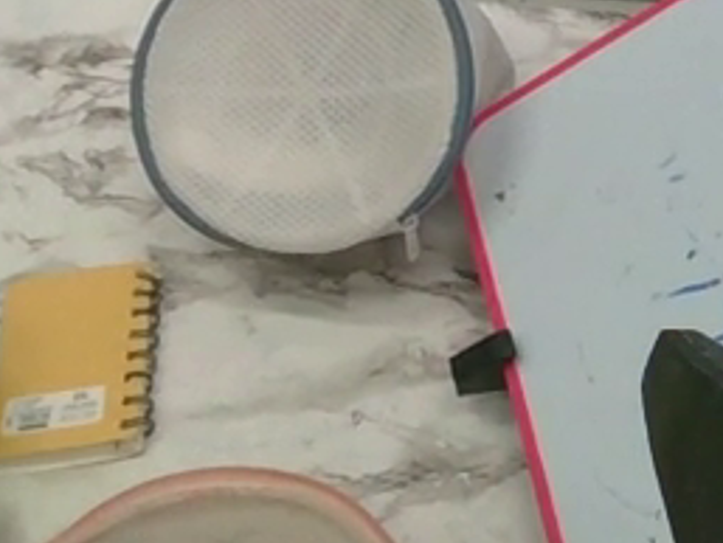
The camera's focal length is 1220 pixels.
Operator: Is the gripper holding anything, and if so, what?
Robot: The gripper doesn't appear to be holding anything.
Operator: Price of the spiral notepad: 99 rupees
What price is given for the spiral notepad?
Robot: 99 rupees
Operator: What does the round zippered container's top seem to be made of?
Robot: White mesh fabric
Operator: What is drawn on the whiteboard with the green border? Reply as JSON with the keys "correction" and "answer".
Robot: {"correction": "The whiteboard's border is pinkish red, not green.", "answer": "Only a few stray marks, some of them blue."}
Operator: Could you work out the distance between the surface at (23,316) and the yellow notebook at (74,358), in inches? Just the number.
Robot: 1.7
